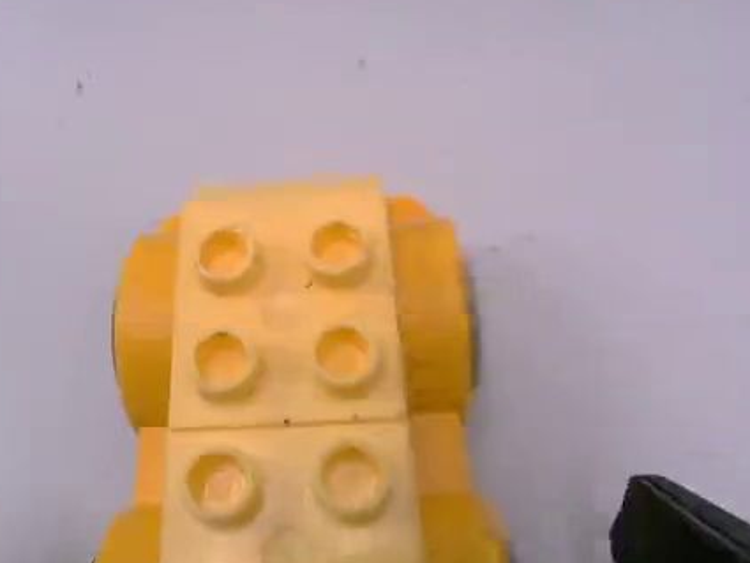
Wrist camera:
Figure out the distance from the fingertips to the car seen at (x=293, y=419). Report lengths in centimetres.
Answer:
Something like 1.5 cm.
